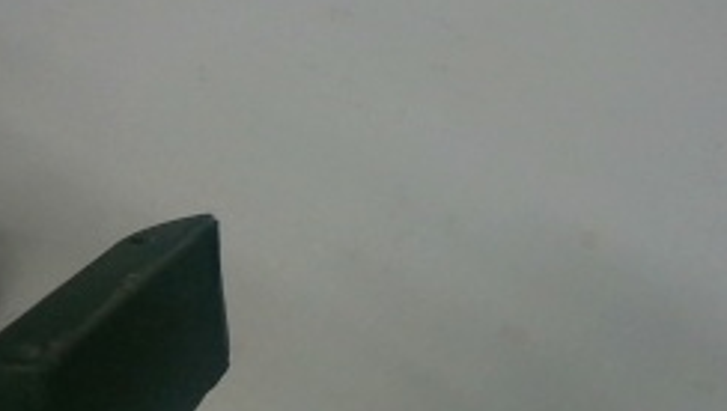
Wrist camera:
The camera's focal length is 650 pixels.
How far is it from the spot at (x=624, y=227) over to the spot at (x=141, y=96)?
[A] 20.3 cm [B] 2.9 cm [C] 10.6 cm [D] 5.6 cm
A
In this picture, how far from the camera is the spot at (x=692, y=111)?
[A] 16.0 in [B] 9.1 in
B
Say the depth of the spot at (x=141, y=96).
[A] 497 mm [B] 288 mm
B
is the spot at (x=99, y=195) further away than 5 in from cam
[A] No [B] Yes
B
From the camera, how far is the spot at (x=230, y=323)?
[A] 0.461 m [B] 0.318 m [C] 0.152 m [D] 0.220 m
D
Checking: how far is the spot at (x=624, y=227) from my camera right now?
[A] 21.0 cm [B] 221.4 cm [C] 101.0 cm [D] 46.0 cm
A
